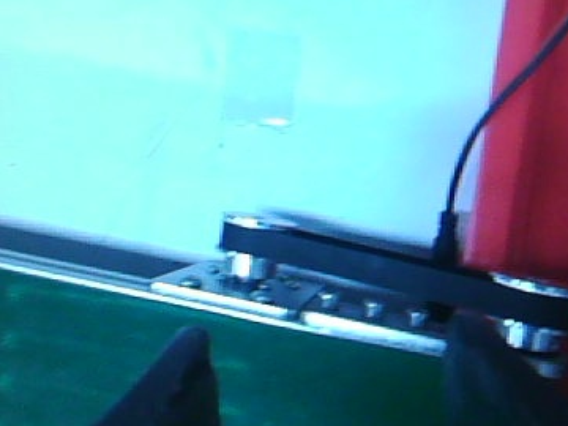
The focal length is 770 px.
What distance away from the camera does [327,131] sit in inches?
12.01

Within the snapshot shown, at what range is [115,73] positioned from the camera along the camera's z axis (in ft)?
1.049

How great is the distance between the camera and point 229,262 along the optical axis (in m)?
0.275

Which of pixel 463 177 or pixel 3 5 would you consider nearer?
pixel 463 177

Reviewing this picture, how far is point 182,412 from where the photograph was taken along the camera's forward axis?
93 millimetres

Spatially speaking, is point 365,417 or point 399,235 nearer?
point 365,417

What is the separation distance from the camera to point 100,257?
0.317 metres

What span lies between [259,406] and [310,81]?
129 mm

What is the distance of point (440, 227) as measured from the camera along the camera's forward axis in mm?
285

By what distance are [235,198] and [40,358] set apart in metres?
0.097

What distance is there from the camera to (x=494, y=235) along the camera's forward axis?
0.264m

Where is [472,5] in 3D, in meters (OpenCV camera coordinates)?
(0.073, -0.080, 0.293)

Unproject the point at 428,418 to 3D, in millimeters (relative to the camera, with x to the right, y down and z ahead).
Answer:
(43, 61, 233)

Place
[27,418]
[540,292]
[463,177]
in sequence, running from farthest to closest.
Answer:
1. [463,177]
2. [27,418]
3. [540,292]

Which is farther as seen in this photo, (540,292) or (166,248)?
(166,248)

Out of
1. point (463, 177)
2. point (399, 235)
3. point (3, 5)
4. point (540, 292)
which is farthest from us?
point (3, 5)

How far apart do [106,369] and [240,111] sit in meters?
0.115

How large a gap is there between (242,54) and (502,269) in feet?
0.432

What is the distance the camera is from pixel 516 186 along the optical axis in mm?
263

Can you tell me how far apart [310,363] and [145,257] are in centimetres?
10.6

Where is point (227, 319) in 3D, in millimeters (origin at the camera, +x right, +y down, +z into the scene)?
(-17, 33, 243)

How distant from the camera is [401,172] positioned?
11.81 inches

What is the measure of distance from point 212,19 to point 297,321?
5.38 inches
